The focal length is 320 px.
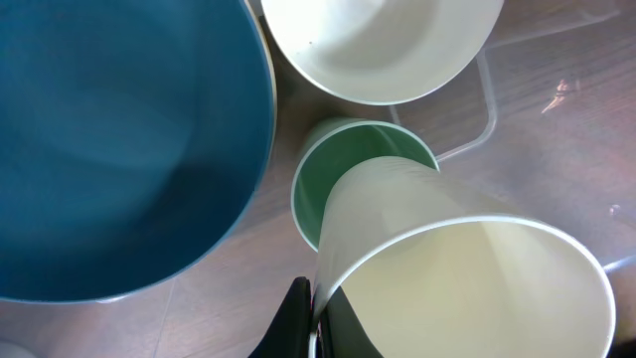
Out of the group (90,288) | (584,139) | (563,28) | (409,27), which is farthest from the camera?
(584,139)

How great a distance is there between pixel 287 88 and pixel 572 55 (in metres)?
0.215

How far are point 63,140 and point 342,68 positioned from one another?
0.571ft

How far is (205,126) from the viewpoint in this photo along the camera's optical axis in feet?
0.660

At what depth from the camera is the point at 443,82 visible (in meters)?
0.166

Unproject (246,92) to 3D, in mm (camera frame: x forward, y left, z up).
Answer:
(176, 40, 47)

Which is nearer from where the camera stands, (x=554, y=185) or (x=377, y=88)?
(x=377, y=88)

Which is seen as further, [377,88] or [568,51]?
[568,51]

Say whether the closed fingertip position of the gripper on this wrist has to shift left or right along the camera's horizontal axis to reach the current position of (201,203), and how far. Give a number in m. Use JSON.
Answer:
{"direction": "left", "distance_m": 0.072}

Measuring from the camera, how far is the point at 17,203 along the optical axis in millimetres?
188

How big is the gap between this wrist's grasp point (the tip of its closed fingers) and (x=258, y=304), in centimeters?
21.1

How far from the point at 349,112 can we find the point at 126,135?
14.8 centimetres

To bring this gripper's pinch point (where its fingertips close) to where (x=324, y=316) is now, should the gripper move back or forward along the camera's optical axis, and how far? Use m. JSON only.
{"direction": "back", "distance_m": 0.024}

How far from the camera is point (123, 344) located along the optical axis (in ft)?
0.933

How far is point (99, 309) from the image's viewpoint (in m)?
0.270

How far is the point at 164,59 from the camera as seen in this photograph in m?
0.190

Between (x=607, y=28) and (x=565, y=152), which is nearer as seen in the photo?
(x=607, y=28)

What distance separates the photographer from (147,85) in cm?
19.3

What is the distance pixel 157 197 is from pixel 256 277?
0.112 meters

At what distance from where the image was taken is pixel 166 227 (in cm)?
19.9

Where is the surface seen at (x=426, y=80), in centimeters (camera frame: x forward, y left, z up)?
(17.3, -5.8, 5.4)

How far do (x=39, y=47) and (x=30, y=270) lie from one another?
12.4 centimetres

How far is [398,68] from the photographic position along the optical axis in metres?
0.191

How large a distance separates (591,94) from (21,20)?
384 millimetres

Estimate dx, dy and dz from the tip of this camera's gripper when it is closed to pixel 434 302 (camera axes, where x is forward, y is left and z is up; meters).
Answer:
(0.033, -0.047, -0.016)

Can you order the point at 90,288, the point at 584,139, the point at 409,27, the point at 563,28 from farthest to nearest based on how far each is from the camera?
1. the point at 584,139
2. the point at 563,28
3. the point at 409,27
4. the point at 90,288

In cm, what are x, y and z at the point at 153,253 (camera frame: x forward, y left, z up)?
(18.9, 9.8, -4.3)
